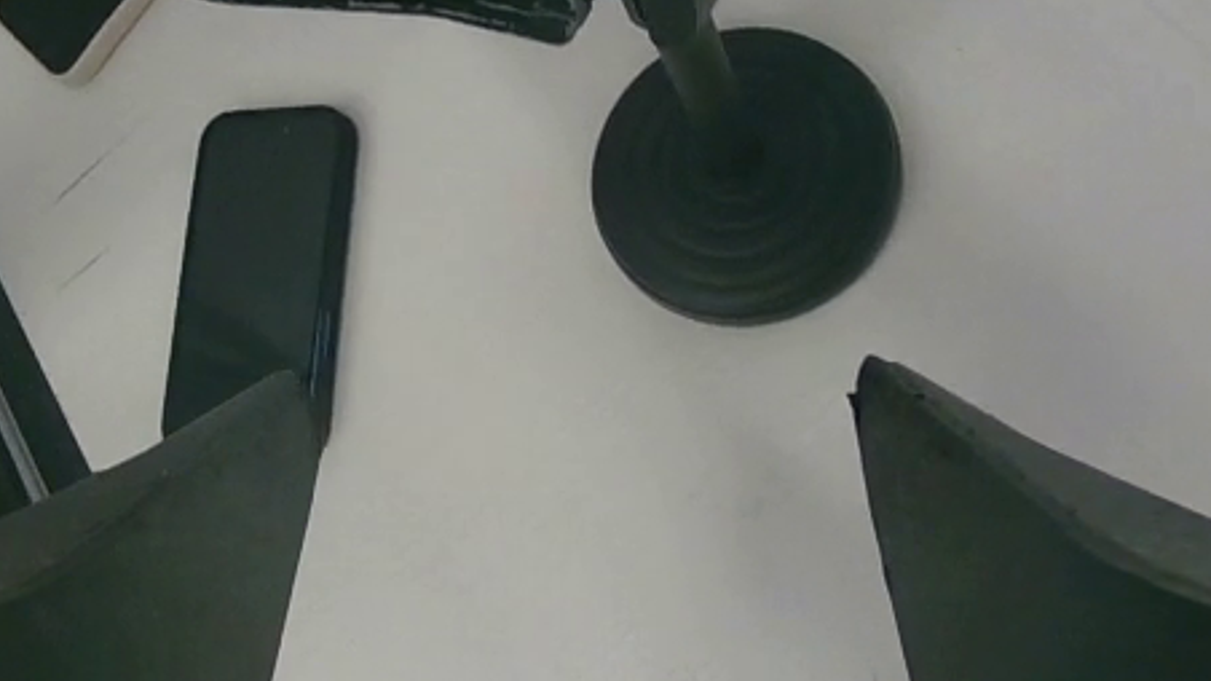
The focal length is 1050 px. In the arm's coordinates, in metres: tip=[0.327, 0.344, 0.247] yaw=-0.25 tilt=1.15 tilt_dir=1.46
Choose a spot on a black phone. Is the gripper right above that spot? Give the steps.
Black phone: at (274, 180)
Going straight down, the gripper lands at: (791, 474)
Offset right in the picture ~ -0.211 m
Offset up in the picture ~ 0.126 m
Picture right, in the arm's axes = (cos(yaw), sin(yaw)) = (cos(-0.25), sin(-0.25)) = (0.969, -0.247)
Picture up, in the arm's axes = (-sin(yaw), cos(yaw)) = (0.247, 0.969)
Move = offset right * picture right + offset up * picture up = -0.211 * (0.969, -0.247) + 0.126 * (0.247, 0.969) = (-0.173, 0.174) m
Target = tip + move = (0.327, 0.344) + (-0.173, 0.174) = (0.154, 0.518) m
Length of the move = sqrt((-0.173)**2 + 0.174**2) = 0.245 m
Lined up (within 0.02 m)? 0.245 >= 0.02, so no
